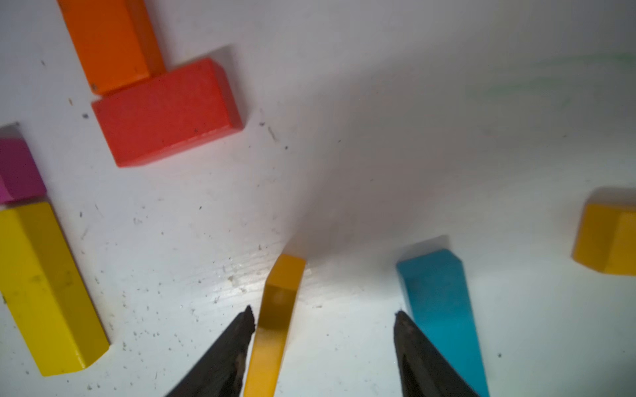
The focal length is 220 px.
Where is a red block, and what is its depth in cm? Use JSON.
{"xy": [165, 113], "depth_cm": 10.0}
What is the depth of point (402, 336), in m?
0.08
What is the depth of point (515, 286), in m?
0.12
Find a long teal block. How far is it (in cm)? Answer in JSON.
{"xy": [441, 302], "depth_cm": 11.2}
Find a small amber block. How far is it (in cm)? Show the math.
Pixel: (277, 309)
Endpoints: (257, 323), (288, 331)
Apparent span = sqrt((288 - 257)**2 + (331 - 323)**2) = 32 px
True span ~ 1.4 cm
Distance = focal length * true span / apparent span = 220 * 1.4 / 32 = 9.6 cm
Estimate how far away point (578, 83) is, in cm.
10.5
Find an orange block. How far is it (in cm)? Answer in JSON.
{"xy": [110, 41], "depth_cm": 9.7}
